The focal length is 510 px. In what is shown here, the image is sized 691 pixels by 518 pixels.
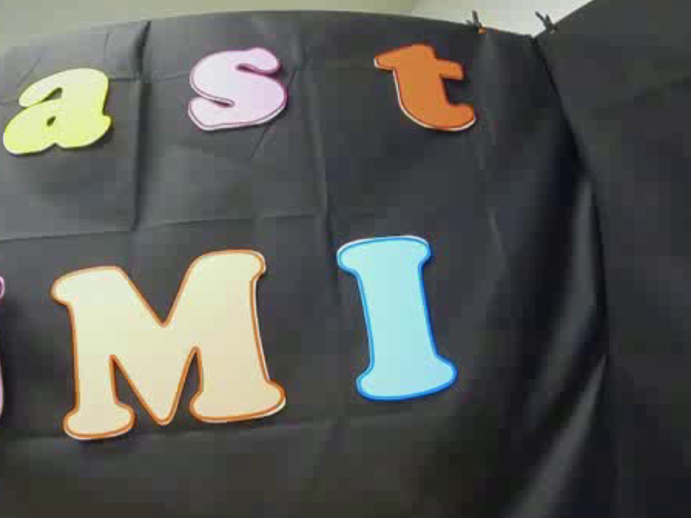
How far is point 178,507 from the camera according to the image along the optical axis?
2.200ft

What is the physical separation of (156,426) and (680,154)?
1.154m

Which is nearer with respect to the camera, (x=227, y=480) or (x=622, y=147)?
(x=227, y=480)

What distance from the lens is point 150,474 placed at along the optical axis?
2.227ft

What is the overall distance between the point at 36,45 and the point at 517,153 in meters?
1.220

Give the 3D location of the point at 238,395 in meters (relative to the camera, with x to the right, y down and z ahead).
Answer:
(-0.173, 0.246, 0.756)

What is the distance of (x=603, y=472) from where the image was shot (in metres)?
0.842

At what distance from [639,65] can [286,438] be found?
3.937ft

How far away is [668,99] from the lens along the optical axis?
863mm

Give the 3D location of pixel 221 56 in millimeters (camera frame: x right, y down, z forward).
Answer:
(-274, -575, 1085)

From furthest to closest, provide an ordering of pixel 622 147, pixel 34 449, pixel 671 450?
pixel 622 147 → pixel 671 450 → pixel 34 449

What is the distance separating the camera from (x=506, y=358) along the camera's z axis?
2.836 ft

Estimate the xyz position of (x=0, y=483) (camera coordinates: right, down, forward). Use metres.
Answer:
(-0.595, 0.397, 0.614)

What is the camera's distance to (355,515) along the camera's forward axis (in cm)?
71.9

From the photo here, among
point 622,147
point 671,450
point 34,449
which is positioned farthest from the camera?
point 622,147

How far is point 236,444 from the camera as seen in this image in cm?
72.5

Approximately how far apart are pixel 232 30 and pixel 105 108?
1.334 feet

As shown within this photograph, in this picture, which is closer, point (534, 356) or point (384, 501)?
point (384, 501)

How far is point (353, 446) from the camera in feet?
2.484

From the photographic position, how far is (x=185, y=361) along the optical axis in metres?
0.763

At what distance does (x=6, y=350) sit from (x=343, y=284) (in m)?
0.613

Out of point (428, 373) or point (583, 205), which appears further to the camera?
point (583, 205)

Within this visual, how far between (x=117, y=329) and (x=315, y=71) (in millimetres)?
786
